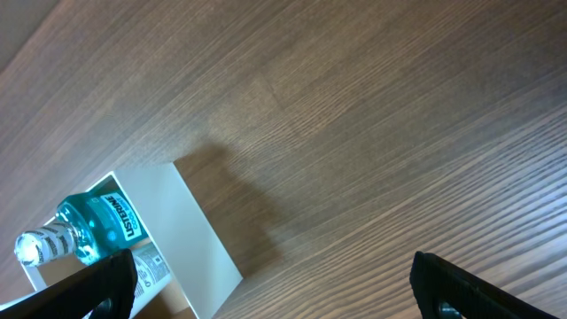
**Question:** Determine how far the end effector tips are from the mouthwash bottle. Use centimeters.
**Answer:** The gap between the jaw tips and the mouthwash bottle is about 25.1 cm.

